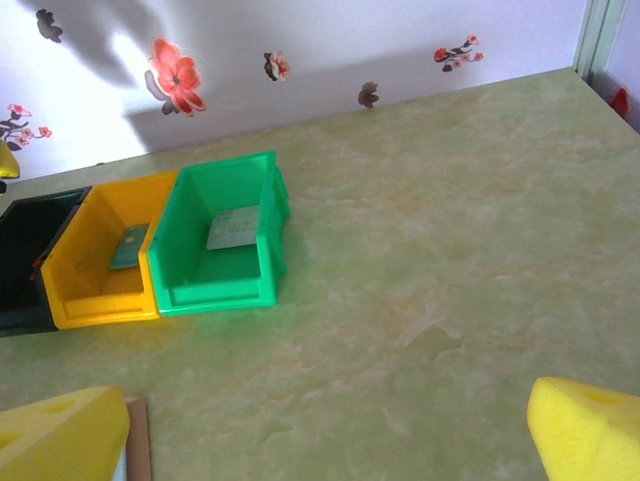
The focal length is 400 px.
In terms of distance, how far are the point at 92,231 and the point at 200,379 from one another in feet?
0.783

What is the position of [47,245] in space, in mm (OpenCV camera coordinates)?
(-376, 6, 550)

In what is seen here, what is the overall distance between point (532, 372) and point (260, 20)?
0.535 m

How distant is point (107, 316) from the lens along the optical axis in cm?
40.9

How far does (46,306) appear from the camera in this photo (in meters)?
0.413

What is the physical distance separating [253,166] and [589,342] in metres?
0.372

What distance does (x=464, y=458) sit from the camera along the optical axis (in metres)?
0.284

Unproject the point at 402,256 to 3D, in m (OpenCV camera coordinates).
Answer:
(0.086, 0.017, 0.422)

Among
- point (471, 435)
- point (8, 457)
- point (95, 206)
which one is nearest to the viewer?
point (8, 457)

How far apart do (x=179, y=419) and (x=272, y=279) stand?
14.8 cm

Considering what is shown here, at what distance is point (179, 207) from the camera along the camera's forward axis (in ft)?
1.469

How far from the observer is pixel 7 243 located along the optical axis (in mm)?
498

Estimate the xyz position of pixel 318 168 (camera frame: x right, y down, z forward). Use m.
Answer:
(-0.002, -0.100, 0.562)

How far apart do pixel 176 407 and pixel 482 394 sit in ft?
0.859

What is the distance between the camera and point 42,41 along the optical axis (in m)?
0.575

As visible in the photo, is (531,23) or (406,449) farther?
(531,23)

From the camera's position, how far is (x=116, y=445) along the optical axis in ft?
0.294

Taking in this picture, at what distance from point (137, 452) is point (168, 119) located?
505mm

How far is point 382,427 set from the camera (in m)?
0.311

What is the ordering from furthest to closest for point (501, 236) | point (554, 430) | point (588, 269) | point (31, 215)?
point (31, 215) → point (501, 236) → point (588, 269) → point (554, 430)

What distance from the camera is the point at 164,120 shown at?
25.99 inches

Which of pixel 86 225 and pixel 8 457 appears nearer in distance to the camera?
pixel 8 457

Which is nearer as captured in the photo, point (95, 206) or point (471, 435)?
point (471, 435)
